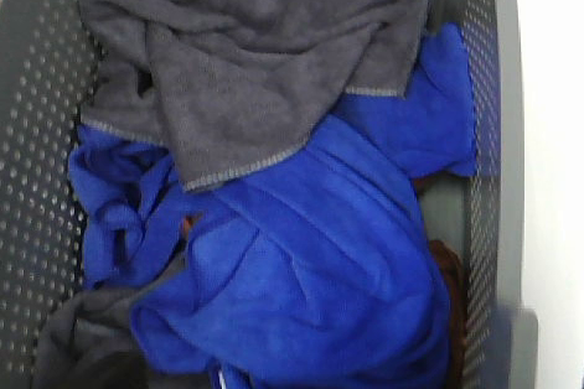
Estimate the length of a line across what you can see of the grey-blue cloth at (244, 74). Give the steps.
Real size ≈ 20.3 cm
Edge pixels: (99, 79), (410, 70)
Size in the image = √((410 - 99)² + (79 - 70)²) = 311 px
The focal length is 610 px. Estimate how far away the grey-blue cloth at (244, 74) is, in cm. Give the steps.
Distance = focal length · real size / size in the image = 610 · 20.3 / 311 = 39.8 cm
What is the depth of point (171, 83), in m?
0.390
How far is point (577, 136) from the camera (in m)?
0.452
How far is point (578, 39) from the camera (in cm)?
47.7
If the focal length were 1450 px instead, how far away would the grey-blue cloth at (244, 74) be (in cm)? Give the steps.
Distance = focal length · real size / size in the image = 1450 · 20.3 / 311 = 94.6 cm
